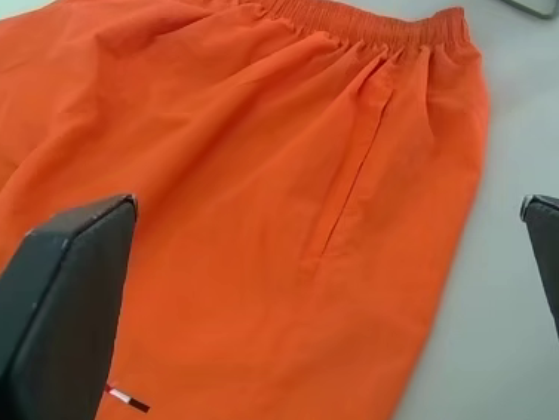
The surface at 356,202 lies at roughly 343 mm from the camera.
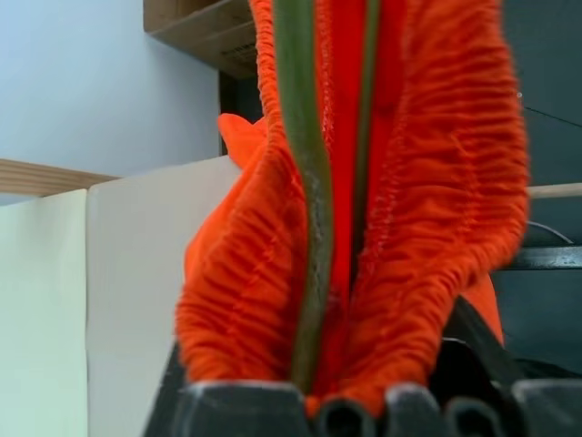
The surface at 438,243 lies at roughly 68 mm from the camera.
